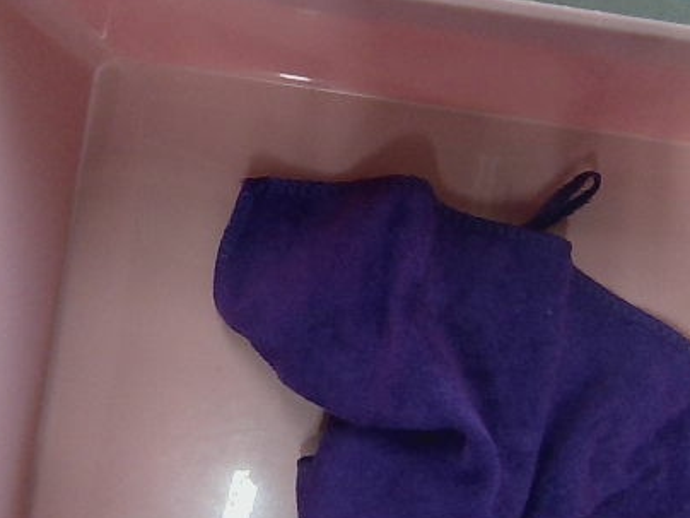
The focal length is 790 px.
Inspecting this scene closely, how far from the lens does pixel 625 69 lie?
0.229 m

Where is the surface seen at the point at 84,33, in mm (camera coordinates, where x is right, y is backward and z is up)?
(-88, -262, 76)

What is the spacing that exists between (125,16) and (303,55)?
59mm

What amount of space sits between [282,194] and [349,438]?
0.091 m

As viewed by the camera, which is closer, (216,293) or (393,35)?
(393,35)

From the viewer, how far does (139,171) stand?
0.970 ft

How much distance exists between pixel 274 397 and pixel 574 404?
0.365 feet

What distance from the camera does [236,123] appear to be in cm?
29.7

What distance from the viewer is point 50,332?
29.4 cm

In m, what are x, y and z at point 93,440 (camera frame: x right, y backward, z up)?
(-0.094, -0.298, -0.067)

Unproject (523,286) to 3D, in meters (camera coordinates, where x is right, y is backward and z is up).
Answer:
(0.064, -0.287, -0.010)

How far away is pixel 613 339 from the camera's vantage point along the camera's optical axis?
0.974 feet

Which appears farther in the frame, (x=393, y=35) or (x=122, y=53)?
(x=122, y=53)

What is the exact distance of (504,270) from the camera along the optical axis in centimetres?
28.7

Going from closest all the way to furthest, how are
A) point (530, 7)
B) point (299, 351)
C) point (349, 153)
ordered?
point (530, 7)
point (299, 351)
point (349, 153)

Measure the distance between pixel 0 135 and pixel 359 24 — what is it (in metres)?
0.109

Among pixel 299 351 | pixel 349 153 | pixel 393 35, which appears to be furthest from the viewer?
pixel 349 153

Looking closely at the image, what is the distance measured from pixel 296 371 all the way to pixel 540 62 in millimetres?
132

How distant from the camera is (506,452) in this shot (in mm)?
285

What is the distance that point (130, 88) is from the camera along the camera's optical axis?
11.58 inches

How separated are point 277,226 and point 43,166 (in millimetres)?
83

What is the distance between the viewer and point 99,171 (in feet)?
0.967

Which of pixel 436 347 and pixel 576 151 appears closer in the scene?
pixel 436 347
